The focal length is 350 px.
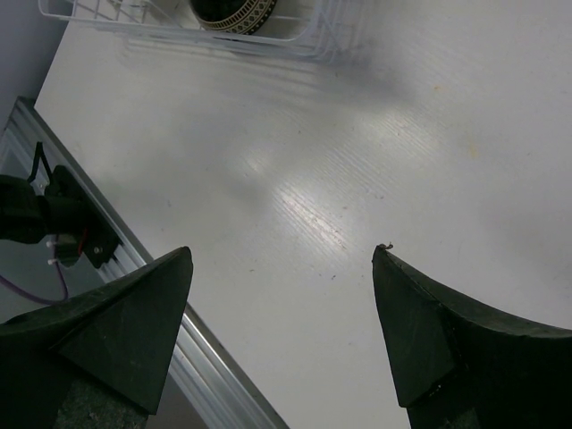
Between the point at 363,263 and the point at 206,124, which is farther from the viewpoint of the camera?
the point at 206,124

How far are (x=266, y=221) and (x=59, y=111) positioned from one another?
0.477 m

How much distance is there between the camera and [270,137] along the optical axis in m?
0.431

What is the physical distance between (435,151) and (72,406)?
34.7cm

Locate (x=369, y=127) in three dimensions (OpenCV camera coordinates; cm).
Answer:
(8.2, -9.1, 37.6)

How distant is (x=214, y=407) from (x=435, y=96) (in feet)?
1.537

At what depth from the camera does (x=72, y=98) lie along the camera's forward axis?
610 millimetres

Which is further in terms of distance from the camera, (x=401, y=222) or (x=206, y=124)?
(x=206, y=124)

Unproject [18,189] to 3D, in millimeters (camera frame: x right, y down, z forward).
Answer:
(-380, -32, 481)

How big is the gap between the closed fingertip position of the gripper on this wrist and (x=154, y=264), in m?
0.052

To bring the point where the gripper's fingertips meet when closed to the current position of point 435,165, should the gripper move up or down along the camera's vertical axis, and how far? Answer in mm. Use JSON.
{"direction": "up", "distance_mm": 65}

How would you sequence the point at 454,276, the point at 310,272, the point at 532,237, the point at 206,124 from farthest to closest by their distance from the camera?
the point at 206,124 > the point at 310,272 > the point at 454,276 > the point at 532,237

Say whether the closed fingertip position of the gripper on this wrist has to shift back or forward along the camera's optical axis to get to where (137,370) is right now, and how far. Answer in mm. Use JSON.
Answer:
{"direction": "back", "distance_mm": 51}

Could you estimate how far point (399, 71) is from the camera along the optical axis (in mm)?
362

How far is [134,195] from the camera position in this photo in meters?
0.541

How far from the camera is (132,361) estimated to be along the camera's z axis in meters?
0.096

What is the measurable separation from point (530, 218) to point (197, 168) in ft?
1.276

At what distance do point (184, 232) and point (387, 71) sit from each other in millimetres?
333

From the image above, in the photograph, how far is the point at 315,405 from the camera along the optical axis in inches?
16.05

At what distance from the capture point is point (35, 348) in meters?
0.060

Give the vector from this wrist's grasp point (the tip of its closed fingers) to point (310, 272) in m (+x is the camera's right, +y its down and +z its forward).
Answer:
(0.025, 0.050, 0.259)

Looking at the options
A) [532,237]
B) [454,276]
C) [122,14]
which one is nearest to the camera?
[532,237]

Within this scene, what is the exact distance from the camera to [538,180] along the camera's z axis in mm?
309

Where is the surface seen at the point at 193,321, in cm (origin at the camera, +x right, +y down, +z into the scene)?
(-13.9, 15.1, 48.8)

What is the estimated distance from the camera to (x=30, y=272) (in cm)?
66.9

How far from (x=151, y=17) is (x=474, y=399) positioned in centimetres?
61.2

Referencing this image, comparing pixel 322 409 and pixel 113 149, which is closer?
pixel 322 409
